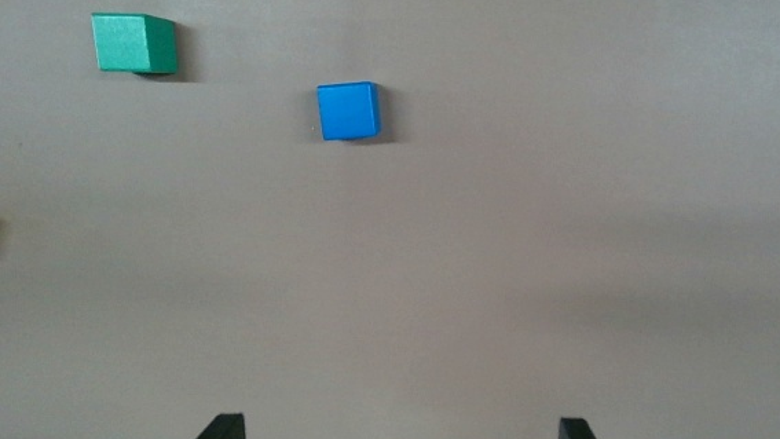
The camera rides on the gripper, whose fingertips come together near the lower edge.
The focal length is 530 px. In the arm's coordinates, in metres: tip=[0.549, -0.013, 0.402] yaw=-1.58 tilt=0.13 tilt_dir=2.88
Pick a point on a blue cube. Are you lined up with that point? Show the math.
Blue cube: at (345, 109)
Spot straight below the gripper: (441, 202)
Gap right in the image: about -0.084 m
Gap up in the image: about 0.095 m
Image right, in the arm's axes = (cos(yaw), sin(yaw)) = (cos(-1.58), sin(-1.58)) = (-0.009, -1.000)
Image up, in the arm's axes = (-sin(yaw), cos(yaw)) = (1.000, -0.009)
Move = gap right * image right + gap up * image up = -0.084 * (-0.009, -1.000) + 0.095 * (1.000, -0.009) = (0.096, 0.083) m
Target = tip + move = (0.549, -0.013) + (0.096, 0.083) = (0.645, 0.070) m
Distance to move = sqrt(0.096^2 + 0.083^2) = 0.127 m
Lined up (within 0.02 m)? 0.127 >= 0.02, so no
